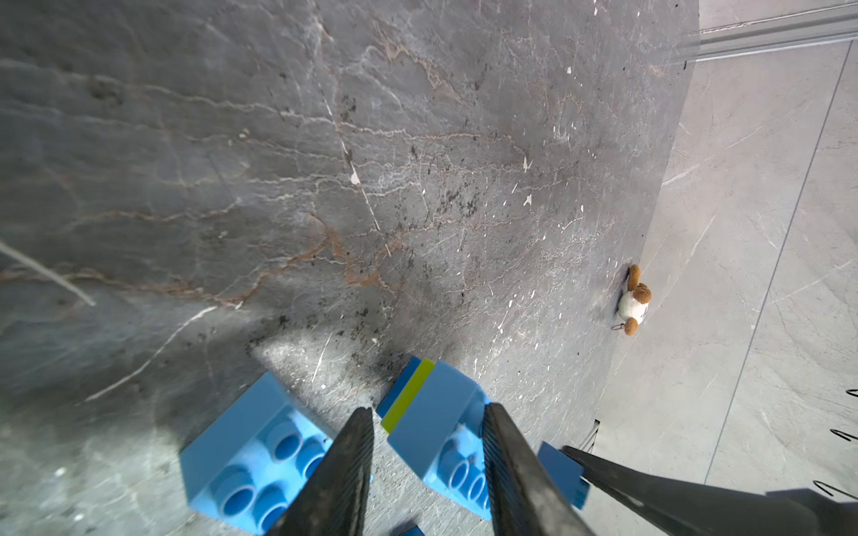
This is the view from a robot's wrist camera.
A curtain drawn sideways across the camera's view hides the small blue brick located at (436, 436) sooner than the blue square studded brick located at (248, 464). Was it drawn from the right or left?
Right
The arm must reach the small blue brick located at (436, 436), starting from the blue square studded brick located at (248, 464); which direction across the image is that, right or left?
Right
